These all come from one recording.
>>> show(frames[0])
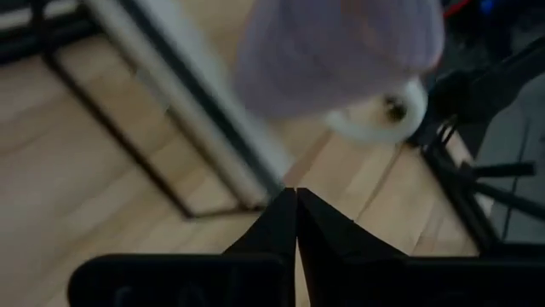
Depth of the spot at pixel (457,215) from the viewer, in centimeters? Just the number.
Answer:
60.6
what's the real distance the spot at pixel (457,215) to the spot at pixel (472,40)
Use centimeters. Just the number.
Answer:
223.0
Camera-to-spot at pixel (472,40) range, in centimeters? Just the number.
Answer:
218.0
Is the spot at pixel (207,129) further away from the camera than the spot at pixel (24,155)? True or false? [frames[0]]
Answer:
false
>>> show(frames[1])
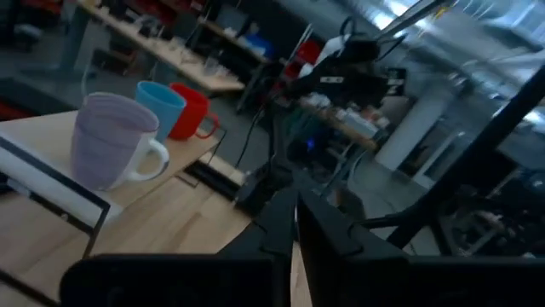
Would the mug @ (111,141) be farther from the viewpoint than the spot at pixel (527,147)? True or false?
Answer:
false
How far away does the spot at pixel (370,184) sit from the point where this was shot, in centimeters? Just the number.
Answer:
379.3
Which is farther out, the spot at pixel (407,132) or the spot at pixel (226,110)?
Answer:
spot at pixel (407,132)
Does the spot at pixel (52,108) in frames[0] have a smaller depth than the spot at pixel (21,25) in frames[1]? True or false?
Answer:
true
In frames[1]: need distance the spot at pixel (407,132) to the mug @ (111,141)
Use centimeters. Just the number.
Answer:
465.8
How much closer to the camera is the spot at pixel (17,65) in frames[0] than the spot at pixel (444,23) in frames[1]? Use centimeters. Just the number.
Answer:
323.4
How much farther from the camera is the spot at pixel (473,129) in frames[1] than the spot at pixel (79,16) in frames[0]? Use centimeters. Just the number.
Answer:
386.0
